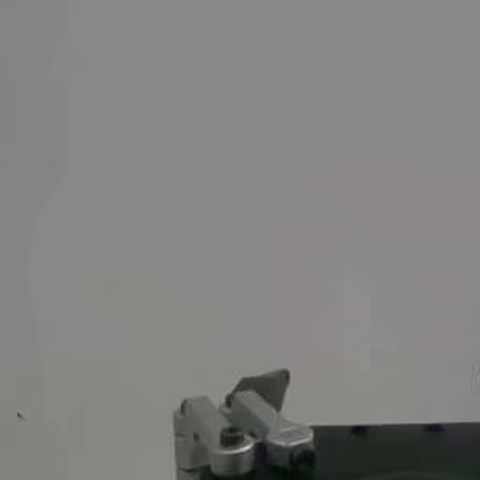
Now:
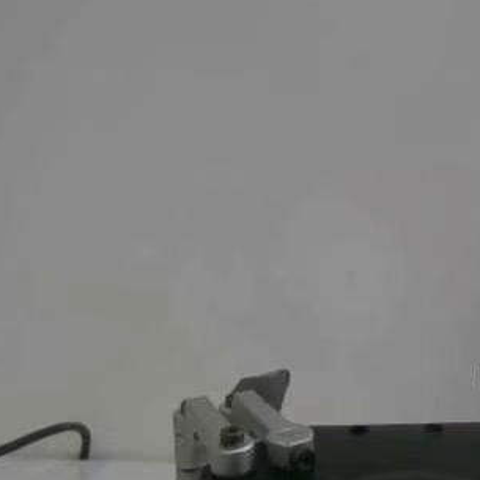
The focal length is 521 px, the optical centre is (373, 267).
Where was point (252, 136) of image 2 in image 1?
[269, 235]
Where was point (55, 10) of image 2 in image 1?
[86, 143]
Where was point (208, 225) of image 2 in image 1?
[235, 323]
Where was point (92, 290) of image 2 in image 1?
[132, 394]
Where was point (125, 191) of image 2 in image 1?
[156, 299]
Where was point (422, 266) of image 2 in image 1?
[441, 341]
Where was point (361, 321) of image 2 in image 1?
[387, 401]
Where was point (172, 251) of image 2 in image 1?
[203, 350]
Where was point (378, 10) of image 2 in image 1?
[375, 105]
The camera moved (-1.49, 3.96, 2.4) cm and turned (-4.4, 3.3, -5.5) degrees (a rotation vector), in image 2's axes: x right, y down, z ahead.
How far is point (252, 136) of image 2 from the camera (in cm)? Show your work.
Match in image 1: (269, 235)
Lens distortion: small
Corrected for the turn = (269, 235) rotated by (4.4, -3.3, 5.5) degrees = (242, 182)
Parallax in y = 182 - 136 = 46 px
Pixels from centre = 182 - 267 = -85 px
Depth = (focal length * move down - pixels from centre * move ahead) / parallax = (521 * 3.96 - (-85) * 2.4) / 46 = (2063.16 - (-204)) / 46 = 2267.16 / 46 = 49.3 cm
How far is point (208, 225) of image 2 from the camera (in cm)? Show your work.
Match in image 1: (235, 323)
Lens distortion: small
Corrected for the turn = (235, 323) rotated by (4.4, -3.3, 5.5) degrees = (200, 268)
Parallax in y = 268 - 225 = 43 px
Pixels from centre = 268 - 267 = 1 px
Depth = (focal length * move down - pixels from centre * move ahead) / parallax = (521 * 3.96 - 1 * 2.4) / 43 = (2063.16 - 2.4) / 43 = 2060.76 / 43 = 47.9 cm
